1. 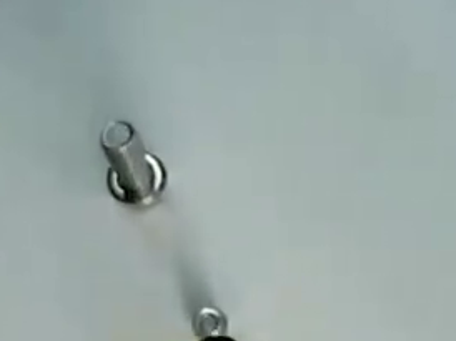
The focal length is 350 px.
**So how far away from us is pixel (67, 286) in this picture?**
~7.7 inches.

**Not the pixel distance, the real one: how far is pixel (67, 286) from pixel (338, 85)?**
~9.8 inches.

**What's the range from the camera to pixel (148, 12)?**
~12.0 inches.

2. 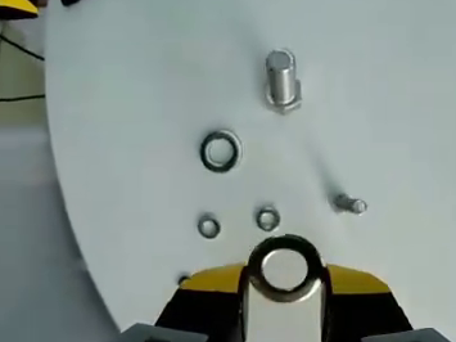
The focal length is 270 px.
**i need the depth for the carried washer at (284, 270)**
~8.2 inches.

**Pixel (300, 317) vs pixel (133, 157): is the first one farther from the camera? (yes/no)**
No.

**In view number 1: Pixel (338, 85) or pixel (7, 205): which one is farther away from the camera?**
Pixel (338, 85).

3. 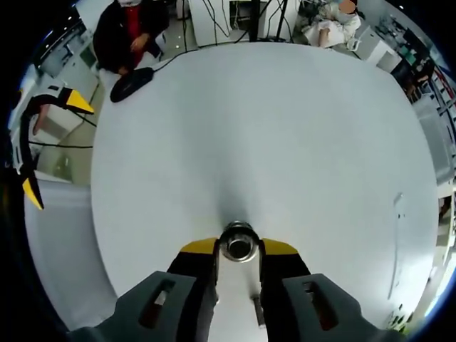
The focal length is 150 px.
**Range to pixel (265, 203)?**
~7.1 inches.

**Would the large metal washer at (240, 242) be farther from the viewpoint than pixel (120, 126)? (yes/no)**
No.

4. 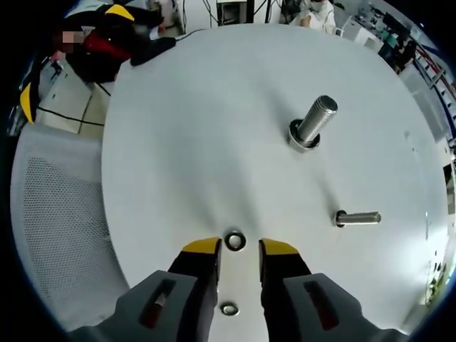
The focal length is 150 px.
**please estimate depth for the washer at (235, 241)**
~5.1 inches.

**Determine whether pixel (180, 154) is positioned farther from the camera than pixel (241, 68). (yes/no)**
No.

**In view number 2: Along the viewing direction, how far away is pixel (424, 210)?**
~7.3 inches.

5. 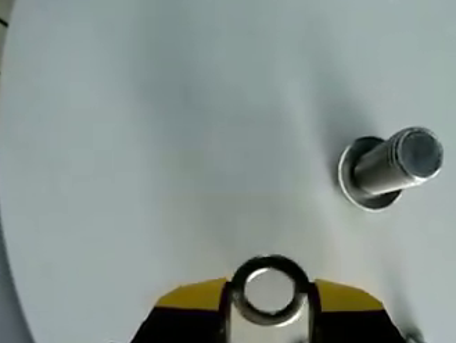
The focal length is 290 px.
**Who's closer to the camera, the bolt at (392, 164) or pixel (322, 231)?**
The bolt at (392, 164).

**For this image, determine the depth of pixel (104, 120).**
~6.8 inches.

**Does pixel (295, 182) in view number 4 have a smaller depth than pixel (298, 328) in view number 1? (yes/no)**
Yes.

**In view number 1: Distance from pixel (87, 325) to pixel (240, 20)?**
~10.9 inches.

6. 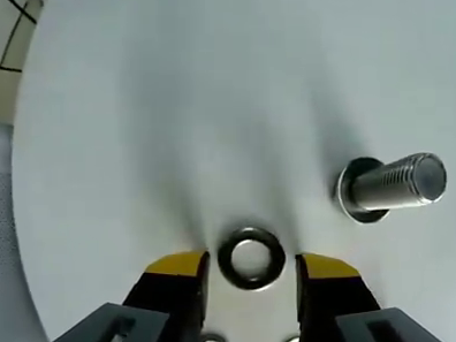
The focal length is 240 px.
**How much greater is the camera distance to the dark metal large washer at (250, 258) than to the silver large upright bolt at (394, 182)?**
~2.1 inches.

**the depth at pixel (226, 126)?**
~5.5 inches.

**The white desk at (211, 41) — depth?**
~6.0 inches.

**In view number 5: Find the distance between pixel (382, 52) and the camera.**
~5.9 inches.

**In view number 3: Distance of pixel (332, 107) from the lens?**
~8.4 inches.

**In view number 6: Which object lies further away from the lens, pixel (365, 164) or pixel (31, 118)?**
Pixel (31, 118).

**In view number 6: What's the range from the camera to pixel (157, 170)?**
~5.5 inches.

